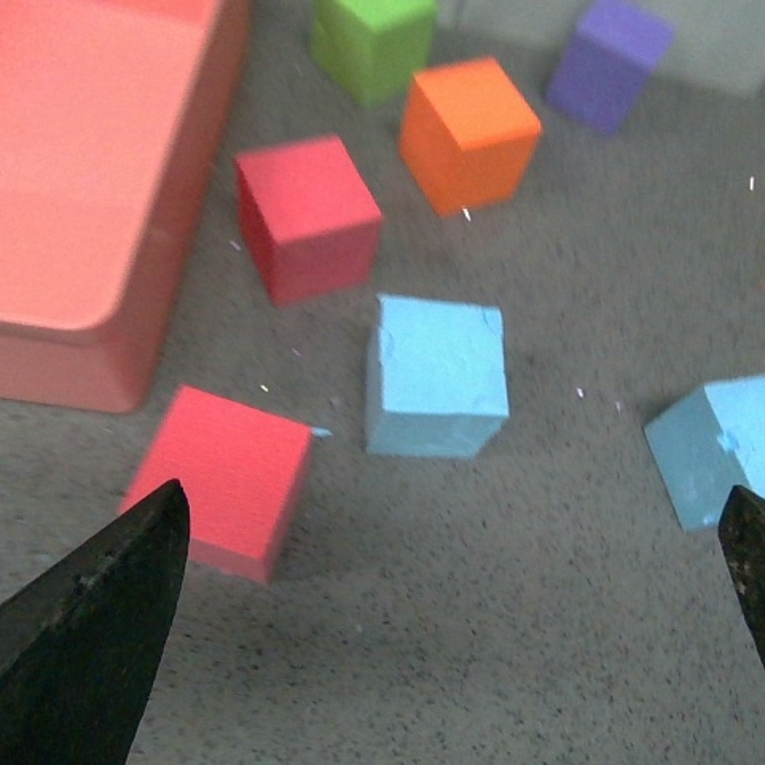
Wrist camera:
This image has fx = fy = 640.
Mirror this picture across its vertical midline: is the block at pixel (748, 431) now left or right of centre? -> left
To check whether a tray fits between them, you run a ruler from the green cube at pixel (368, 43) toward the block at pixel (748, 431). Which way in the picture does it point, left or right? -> right
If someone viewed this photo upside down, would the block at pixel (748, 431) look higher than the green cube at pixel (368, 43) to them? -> yes
